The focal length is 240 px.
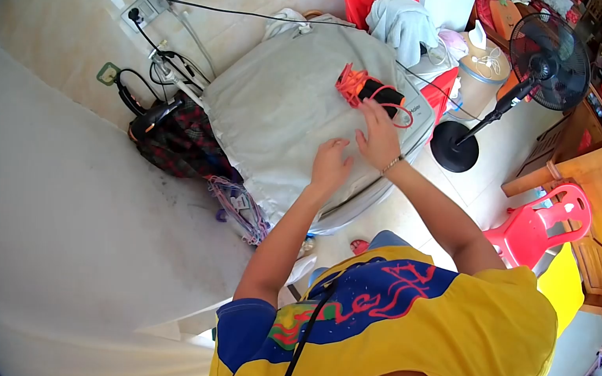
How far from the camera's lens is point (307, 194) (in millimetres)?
444

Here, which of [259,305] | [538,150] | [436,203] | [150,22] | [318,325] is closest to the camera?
[318,325]

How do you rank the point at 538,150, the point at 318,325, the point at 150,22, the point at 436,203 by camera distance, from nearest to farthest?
the point at 318,325 → the point at 436,203 → the point at 150,22 → the point at 538,150

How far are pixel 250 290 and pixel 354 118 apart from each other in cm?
46.8

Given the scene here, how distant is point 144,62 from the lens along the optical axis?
56.3 cm

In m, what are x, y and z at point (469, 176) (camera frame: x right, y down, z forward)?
(1.087, -0.065, 1.287)

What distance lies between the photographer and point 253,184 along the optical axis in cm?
62.0

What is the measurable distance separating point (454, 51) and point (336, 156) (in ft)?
3.385

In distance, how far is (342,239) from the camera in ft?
4.651

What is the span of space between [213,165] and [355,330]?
1027mm

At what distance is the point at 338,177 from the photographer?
0.471m

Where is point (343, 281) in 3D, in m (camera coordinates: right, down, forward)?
(0.074, 0.167, 0.400)

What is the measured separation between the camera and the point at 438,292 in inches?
9.85

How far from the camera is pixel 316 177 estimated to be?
0.468m

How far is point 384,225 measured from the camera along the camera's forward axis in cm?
135.1

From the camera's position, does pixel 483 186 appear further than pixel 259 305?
Yes

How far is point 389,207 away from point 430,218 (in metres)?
0.961

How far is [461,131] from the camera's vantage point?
4.274 ft

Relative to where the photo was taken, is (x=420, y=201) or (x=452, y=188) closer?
(x=420, y=201)

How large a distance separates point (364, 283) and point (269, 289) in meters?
0.153

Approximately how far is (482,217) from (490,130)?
613 mm

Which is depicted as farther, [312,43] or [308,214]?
[312,43]

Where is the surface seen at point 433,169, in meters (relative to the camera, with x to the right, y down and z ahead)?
(0.850, -0.114, 1.384)
